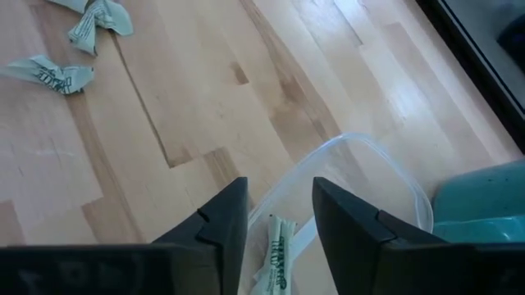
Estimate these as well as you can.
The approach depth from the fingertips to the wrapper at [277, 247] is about forty-nine millimetres.
